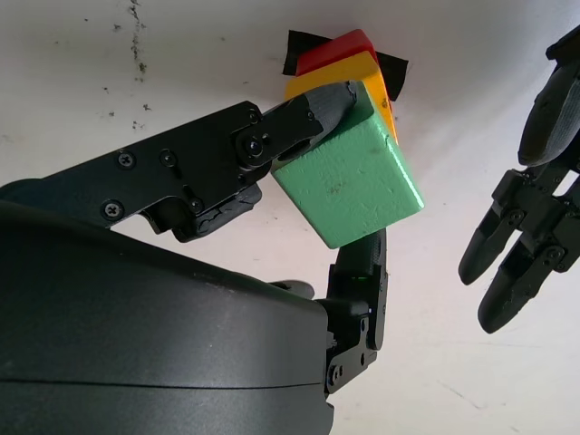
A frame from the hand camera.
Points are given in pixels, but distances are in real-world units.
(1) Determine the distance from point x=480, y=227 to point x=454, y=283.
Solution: The distance is about 14.3 centimeters.
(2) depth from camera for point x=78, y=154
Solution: Roughly 30.8 centimeters.
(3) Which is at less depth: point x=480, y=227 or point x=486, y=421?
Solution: Going with point x=480, y=227.
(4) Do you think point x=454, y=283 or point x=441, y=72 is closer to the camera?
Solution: Should be point x=441, y=72.
